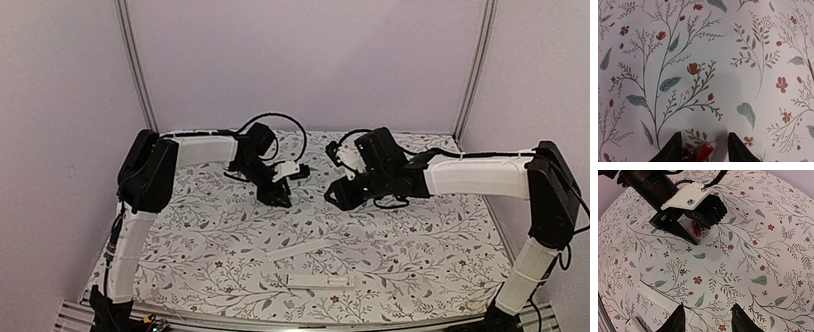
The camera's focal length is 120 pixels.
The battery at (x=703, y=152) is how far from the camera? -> 8.9 cm
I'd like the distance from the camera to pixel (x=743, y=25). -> 11.4 cm
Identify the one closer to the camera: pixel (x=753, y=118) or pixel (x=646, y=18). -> pixel (x=753, y=118)
